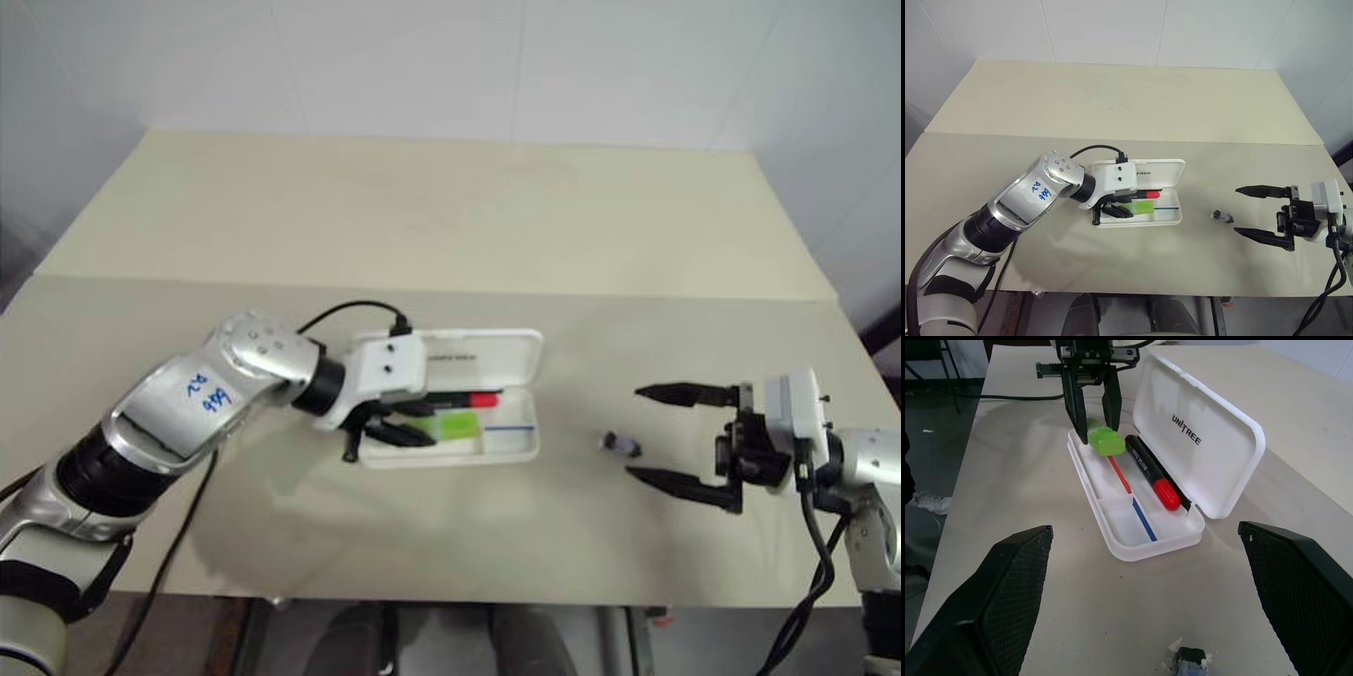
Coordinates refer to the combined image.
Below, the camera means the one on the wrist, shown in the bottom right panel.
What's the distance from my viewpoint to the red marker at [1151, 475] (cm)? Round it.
28 cm
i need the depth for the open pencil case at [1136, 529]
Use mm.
251 mm
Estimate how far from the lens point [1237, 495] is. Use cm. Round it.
21 cm
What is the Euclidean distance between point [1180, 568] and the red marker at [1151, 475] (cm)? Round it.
10 cm
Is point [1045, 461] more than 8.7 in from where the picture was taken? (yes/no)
yes
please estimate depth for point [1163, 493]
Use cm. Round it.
27 cm
